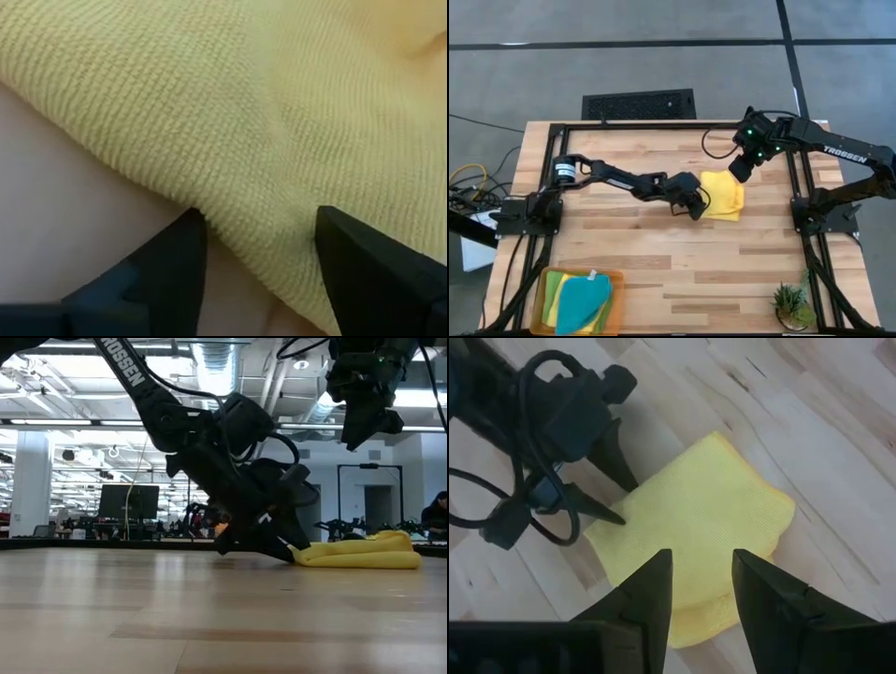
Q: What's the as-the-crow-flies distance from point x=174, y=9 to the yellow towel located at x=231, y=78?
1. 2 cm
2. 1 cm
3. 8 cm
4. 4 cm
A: 1.
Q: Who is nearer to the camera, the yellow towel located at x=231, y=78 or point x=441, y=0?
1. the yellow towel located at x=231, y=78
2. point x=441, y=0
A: 1.
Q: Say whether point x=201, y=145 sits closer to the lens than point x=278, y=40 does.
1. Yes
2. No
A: 1.
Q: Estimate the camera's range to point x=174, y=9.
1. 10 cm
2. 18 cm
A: 1.
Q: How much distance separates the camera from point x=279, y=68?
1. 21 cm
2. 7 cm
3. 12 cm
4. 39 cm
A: 3.
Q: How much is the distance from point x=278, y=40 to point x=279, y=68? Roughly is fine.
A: 1 cm.
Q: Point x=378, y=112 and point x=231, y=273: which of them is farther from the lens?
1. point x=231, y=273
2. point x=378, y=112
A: 2.
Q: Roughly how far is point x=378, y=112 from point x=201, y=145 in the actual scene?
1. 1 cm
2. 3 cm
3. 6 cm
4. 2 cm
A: 3.
